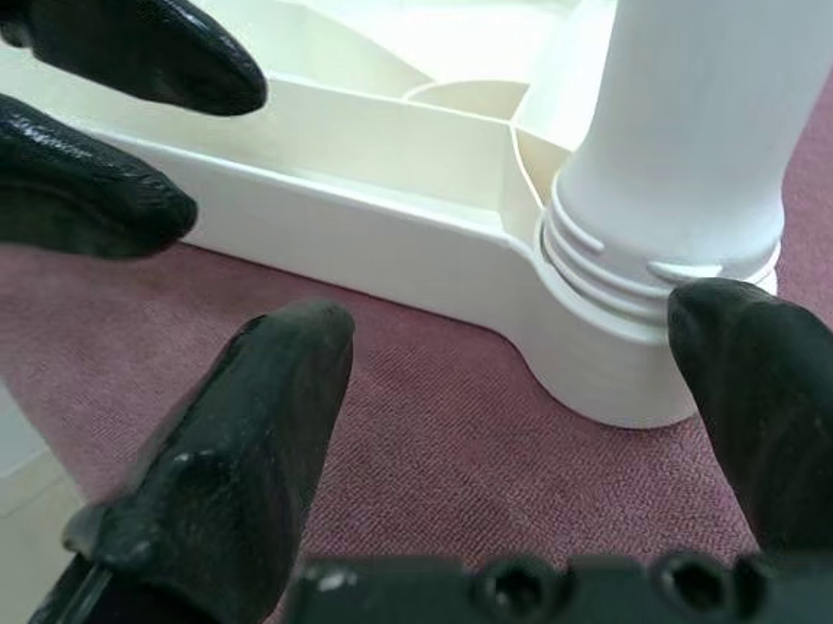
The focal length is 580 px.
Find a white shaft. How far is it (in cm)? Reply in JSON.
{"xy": [736, 18], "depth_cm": 7.6}
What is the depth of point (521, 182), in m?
0.141
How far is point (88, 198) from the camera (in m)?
0.101
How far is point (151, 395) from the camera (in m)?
0.149
